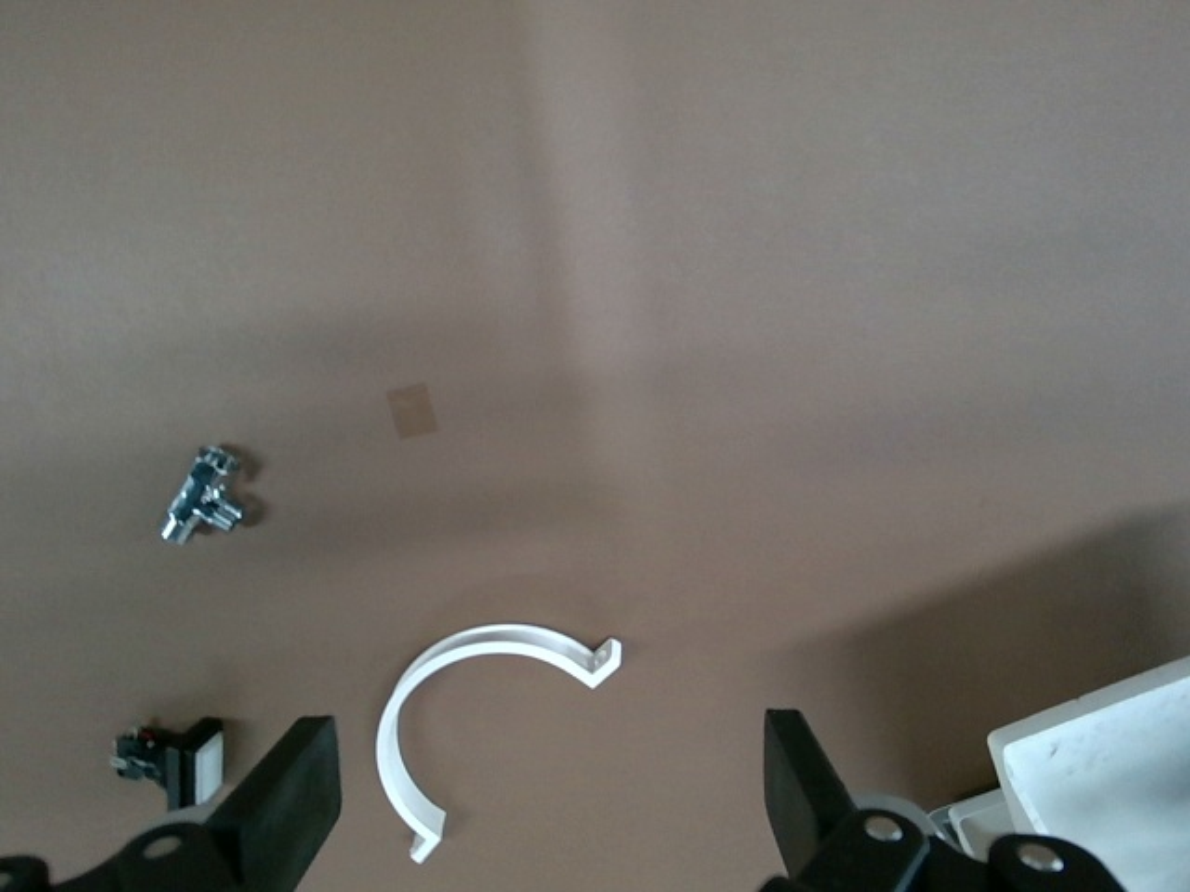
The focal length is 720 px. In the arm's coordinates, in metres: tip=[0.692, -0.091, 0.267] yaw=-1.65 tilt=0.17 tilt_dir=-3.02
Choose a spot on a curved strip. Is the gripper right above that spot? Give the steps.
Curved strip: at (514, 640)
Going straight down, the gripper lands at: (566, 442)
Offset right in the image ≈ -0.036 m
Offset up in the image ≈ -0.124 m
Image right, in the arm's axes = (cos(yaw), sin(yaw)) = (cos(-1.65), sin(-1.65)) = (-0.079, -0.997)
Image up, in the arm's axes = (-sin(yaw), cos(yaw)) = (0.997, -0.079)
Move = offset right * image right + offset up * image up = -0.036 * (-0.079, -0.997) + (-0.124) * (0.997, -0.079) = (-0.121, 0.046) m
New position = tip + move = (0.692, -0.091) + (-0.121, 0.046) = (0.571, -0.045) m
Distance to move = sqrt((-0.121)^2 + 0.046^2) = 0.129 m
Lined up (within 0.02 m)? 0.129 >= 0.02, so no
